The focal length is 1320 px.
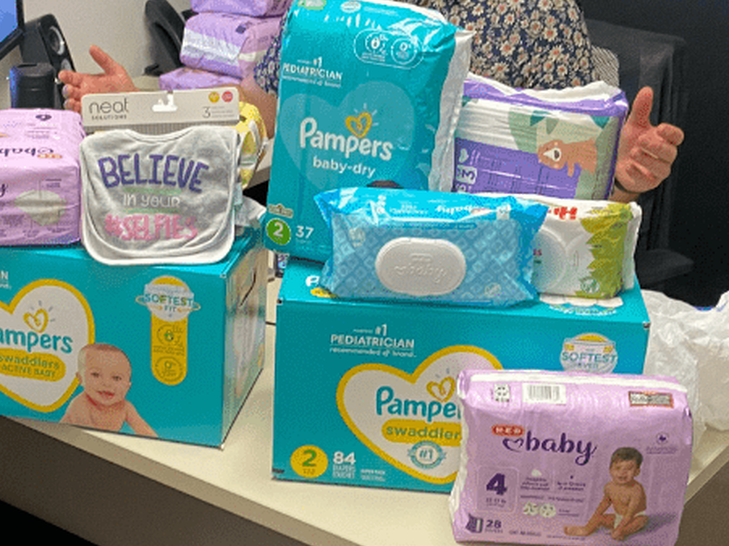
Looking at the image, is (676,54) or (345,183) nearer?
(345,183)

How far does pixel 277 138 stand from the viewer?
5.46 ft

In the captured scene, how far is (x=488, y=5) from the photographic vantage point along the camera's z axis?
2.50 m

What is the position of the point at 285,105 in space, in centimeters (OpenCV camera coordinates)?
(-10, -21, 165)

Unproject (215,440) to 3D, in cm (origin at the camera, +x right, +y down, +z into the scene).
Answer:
(-19, 21, 168)

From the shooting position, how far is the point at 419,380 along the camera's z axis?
5.08ft

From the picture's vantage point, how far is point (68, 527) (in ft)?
7.11

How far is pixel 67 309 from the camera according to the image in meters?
1.61

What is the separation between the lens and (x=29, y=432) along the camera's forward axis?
83.3 inches

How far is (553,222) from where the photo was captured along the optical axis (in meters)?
1.53

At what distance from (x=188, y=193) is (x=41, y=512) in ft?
2.80

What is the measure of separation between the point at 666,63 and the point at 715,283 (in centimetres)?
103

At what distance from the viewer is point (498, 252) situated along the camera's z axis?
4.90ft

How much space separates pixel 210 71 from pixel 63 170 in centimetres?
158

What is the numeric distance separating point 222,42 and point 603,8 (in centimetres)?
116

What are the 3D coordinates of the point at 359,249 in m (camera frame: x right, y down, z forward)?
(-0.01, -0.03, 1.50)

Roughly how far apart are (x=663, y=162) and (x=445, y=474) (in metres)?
0.53

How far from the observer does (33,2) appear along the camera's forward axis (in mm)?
3038

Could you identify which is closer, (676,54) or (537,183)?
(537,183)

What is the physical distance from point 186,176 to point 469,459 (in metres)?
0.47
